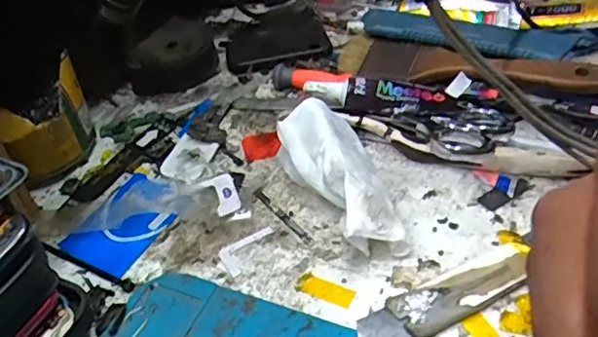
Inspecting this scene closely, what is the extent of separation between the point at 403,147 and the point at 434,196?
3.6 cm

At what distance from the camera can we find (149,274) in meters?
0.265

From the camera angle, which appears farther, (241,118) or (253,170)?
(241,118)

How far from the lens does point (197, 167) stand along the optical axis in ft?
1.024

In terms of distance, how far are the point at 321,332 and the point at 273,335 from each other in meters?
0.020

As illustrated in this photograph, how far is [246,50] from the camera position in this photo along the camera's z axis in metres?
0.403

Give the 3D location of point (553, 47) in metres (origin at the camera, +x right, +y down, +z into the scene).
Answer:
(0.157, -0.075, 0.348)

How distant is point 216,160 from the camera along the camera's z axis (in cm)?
32.5

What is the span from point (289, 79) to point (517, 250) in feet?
0.597

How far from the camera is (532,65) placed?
1.118 ft

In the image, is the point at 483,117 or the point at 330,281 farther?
the point at 483,117

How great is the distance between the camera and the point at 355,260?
26.2 centimetres

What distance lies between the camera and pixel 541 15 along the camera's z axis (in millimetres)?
384

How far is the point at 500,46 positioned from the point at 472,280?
178mm

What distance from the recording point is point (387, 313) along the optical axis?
23.6 cm

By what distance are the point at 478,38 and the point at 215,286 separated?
22.9 centimetres

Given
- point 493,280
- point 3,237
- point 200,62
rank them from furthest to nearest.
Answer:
point 200,62
point 493,280
point 3,237

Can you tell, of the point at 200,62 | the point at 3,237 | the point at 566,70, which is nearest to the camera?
the point at 3,237

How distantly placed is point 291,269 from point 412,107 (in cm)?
12.3

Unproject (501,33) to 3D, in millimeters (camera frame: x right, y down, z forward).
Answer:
(130, -87, 364)

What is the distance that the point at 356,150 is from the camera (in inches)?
11.67

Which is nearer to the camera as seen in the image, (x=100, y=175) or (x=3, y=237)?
(x=3, y=237)

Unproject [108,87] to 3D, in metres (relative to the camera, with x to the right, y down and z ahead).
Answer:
(-0.130, -0.055, 0.385)
